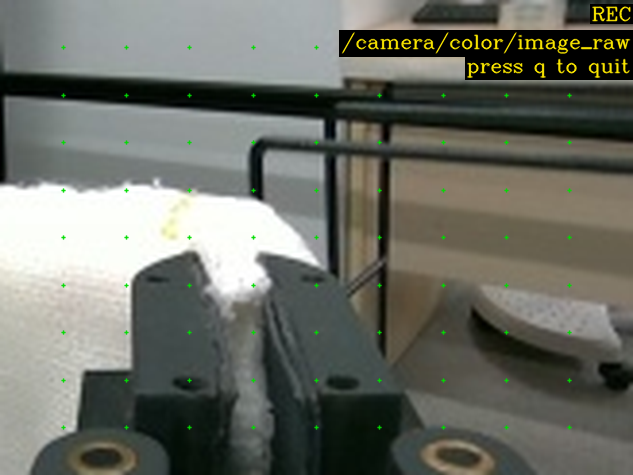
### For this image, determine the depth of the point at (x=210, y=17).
159 centimetres

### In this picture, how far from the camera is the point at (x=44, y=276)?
13 centimetres

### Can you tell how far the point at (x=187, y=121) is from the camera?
165 centimetres

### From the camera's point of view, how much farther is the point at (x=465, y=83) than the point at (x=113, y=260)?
131 centimetres

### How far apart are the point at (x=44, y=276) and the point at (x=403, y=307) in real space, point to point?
185 centimetres

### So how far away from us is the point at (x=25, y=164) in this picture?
189 centimetres

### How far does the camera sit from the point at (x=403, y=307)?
196 centimetres

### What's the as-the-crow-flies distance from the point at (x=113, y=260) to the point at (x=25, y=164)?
189 centimetres

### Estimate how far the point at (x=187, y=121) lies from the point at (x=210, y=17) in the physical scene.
20 centimetres

